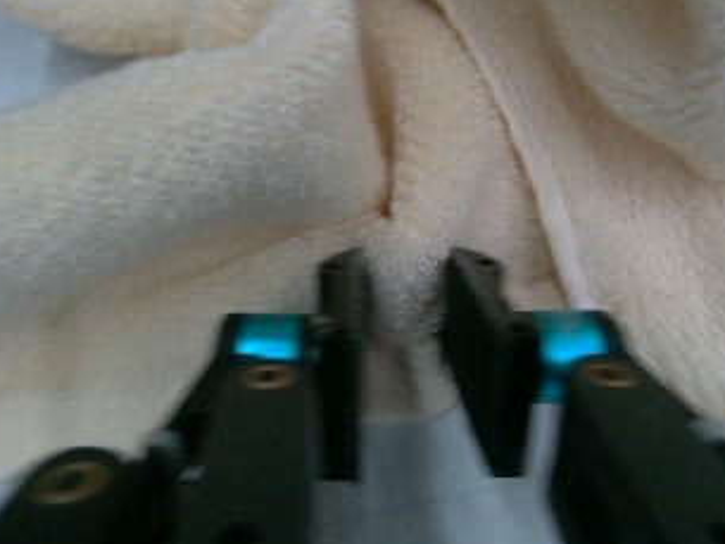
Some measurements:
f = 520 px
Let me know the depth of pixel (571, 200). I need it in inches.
5.4 inches

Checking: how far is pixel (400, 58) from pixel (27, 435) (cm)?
13.0 centimeters

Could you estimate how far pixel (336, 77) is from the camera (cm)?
10.4 centimeters

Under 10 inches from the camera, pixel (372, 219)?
yes

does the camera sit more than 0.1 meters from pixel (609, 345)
no

